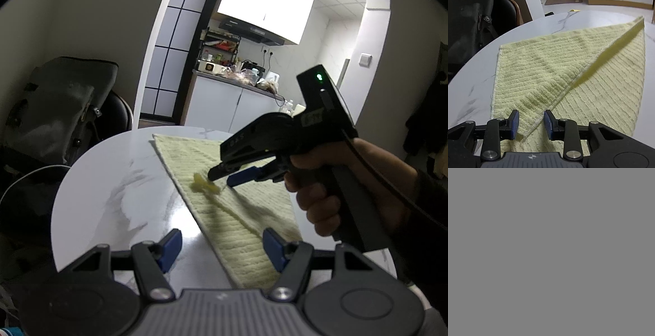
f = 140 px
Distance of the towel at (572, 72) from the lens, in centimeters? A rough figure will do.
About 19cm from the camera.
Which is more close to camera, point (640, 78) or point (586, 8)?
Looks like point (640, 78).
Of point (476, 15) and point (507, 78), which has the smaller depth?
Point (507, 78) is closer to the camera.
